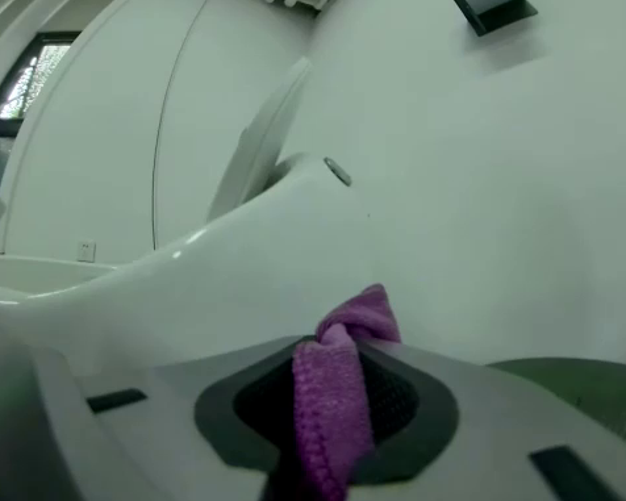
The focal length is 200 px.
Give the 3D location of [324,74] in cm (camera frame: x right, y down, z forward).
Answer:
(4.6, -98.2, 87.2)

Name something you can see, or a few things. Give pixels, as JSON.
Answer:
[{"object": "cloth", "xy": [334, 409]}]

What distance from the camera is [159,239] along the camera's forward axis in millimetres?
758

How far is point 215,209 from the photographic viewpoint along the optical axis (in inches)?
5.92

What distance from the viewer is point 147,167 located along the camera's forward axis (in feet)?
2.346

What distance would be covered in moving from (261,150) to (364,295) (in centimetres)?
14.4

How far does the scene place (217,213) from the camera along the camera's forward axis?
0.151 metres

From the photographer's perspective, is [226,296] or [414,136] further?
[414,136]

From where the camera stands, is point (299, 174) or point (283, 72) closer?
point (299, 174)

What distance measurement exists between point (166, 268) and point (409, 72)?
72.9 cm

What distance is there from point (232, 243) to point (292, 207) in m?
0.062

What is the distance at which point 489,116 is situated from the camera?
26.2 cm

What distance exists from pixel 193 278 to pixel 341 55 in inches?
47.55

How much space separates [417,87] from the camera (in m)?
0.405

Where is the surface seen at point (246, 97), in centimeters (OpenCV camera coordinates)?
(-39.9, -86.9, 93.9)

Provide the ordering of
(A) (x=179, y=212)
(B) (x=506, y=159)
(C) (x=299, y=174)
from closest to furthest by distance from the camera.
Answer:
(C) (x=299, y=174), (B) (x=506, y=159), (A) (x=179, y=212)

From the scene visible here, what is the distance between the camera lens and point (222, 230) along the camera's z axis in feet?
0.428

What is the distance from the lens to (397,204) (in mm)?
464
